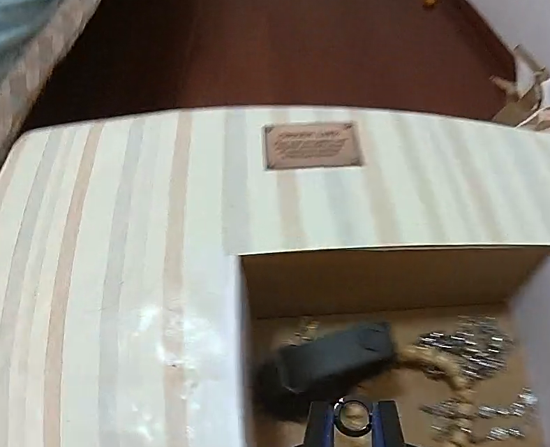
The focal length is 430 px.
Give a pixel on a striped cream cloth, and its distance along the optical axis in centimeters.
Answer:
(88, 275), 27.2 centimeters

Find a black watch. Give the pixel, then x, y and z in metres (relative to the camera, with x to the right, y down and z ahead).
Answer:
[336,359], at (0.027, 0.060, 0.183)

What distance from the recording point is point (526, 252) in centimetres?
20.3

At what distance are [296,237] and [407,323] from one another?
9.2 cm

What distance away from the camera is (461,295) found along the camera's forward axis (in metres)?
0.237

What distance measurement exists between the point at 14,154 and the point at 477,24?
1515 mm

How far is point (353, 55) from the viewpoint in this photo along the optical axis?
121.2cm

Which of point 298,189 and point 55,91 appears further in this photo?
point 55,91

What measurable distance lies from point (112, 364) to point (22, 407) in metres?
0.071

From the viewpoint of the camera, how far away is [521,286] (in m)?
0.231

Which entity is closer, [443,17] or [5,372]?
[5,372]

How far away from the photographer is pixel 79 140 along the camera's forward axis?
0.351 m

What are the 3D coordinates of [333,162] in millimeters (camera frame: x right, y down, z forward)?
(43, -47, 326)

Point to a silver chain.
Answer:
[469, 348]

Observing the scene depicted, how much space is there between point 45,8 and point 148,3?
1.147 metres

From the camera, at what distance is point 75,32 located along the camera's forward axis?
591 millimetres

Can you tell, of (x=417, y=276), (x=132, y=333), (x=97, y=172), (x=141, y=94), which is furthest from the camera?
(x=141, y=94)

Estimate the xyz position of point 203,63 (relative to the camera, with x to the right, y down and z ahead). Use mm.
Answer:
(-220, -471, 1187)

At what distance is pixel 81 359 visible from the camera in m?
0.238

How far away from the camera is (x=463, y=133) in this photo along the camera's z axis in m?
0.351

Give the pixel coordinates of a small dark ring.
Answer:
(354, 416)
